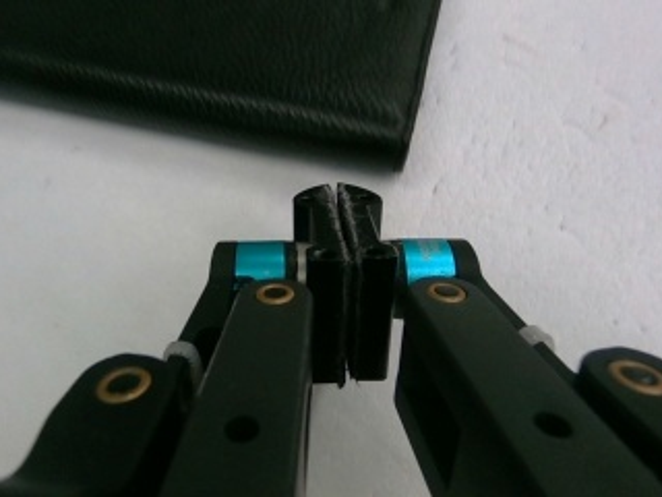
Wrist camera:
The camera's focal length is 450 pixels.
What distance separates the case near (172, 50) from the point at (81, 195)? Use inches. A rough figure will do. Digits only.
2

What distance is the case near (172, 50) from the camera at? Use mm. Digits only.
140

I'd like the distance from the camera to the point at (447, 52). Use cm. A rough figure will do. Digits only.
16

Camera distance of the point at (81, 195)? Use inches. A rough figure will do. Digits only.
5

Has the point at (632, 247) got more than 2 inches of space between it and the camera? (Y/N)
Y

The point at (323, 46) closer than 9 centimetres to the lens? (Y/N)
N

